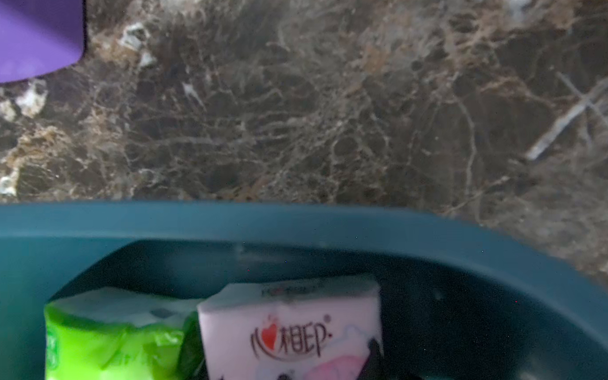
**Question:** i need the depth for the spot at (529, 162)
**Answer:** 96 mm

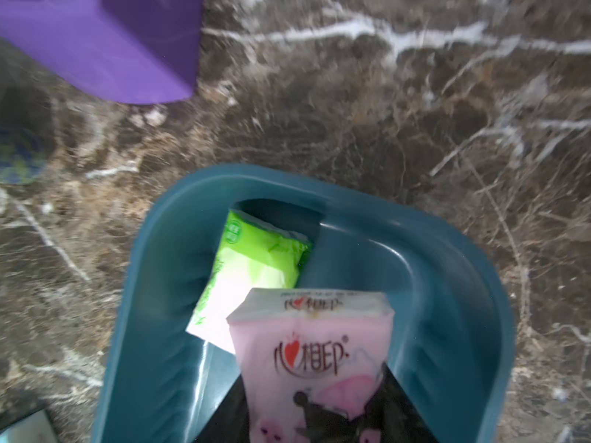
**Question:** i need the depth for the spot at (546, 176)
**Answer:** 143 mm

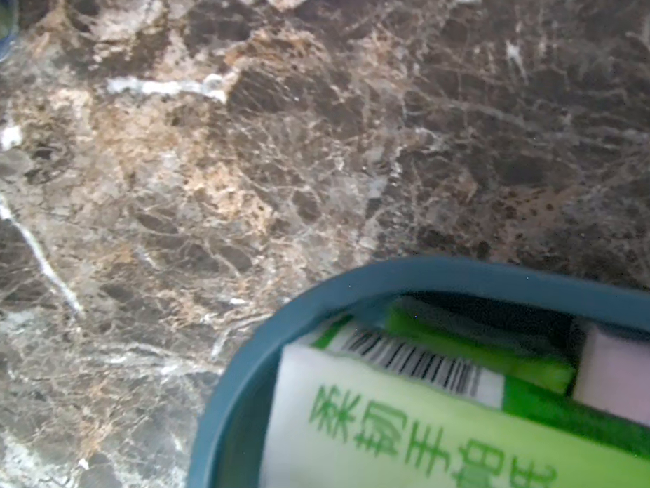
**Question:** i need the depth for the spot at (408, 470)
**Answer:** 66 mm

